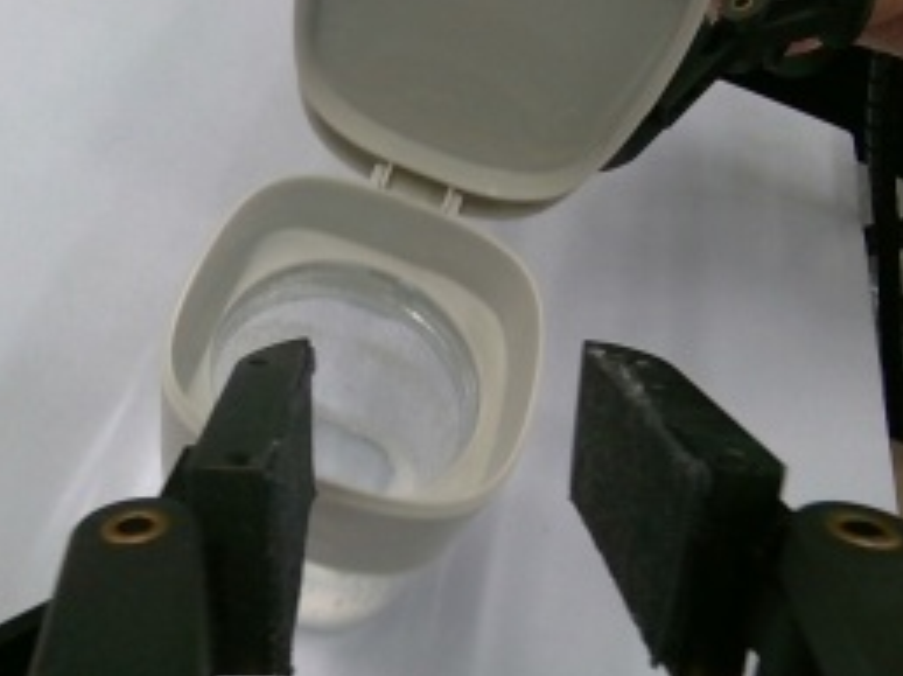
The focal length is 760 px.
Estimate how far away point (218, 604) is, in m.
0.080
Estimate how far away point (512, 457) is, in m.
0.144
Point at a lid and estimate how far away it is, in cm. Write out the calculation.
Location: (488, 75)
Opposite edges: (302, 87), (663, 87)
Size in the image = 663 − 302 = 361 px
True size ≈ 7.5 cm
Depth = focal length × true size / size in the image = 760 × 7.5 / 361 = 15.8 cm
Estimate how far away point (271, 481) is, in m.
0.078
